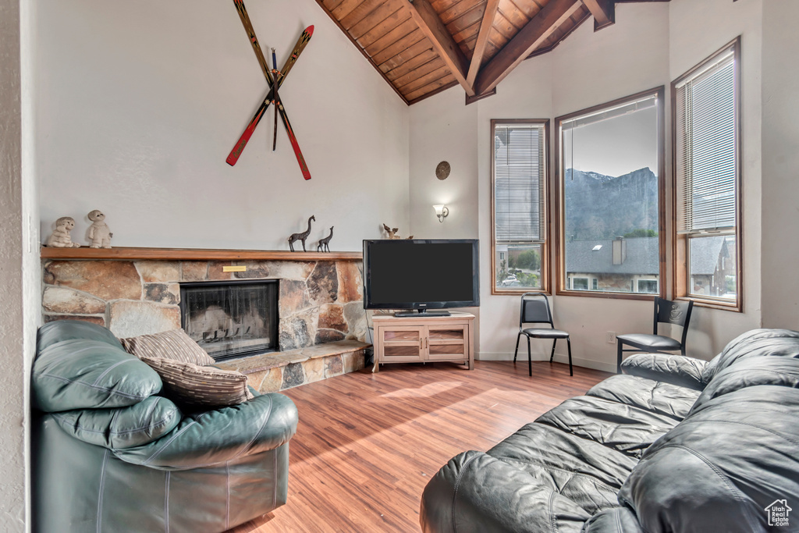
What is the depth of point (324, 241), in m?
3.75
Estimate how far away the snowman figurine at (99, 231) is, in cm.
235.7
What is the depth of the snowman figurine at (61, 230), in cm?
222.9
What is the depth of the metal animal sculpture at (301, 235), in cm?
347.5
